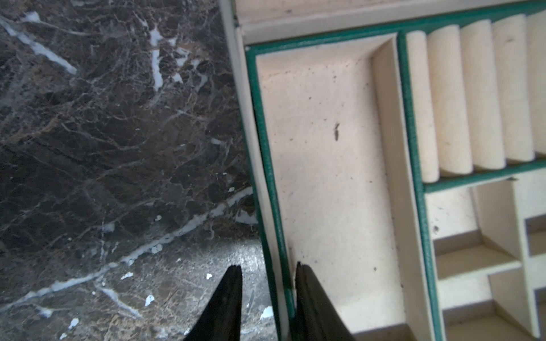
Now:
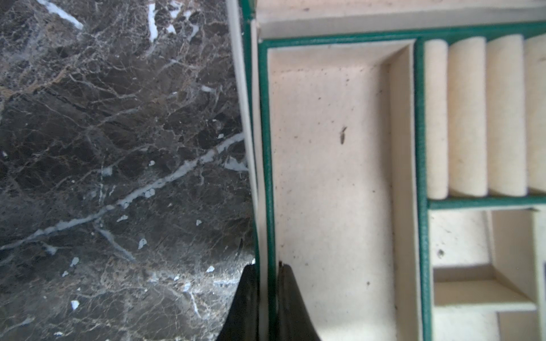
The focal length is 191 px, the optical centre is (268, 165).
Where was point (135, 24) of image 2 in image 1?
[137, 71]
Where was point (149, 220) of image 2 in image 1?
[156, 276]
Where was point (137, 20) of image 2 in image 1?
[139, 67]
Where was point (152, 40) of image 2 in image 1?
[156, 89]
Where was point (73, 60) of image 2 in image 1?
[66, 107]
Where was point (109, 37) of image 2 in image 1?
[108, 84]
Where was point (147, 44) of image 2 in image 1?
[151, 93]
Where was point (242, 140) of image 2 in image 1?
[253, 193]
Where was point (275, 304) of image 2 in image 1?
moved
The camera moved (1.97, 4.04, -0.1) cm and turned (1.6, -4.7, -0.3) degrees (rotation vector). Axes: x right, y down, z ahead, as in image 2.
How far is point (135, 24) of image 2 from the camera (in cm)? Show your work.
Match in image 1: (137, 71)
Lens distortion: small, but non-square pixels can throw off triangulation
Depth by eye ~ 14.1 cm
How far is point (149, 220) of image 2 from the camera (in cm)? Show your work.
Match in image 1: (156, 276)
Lens distortion: small, but non-square pixels can throw off triangulation
Depth by eye ~ 14.3 cm
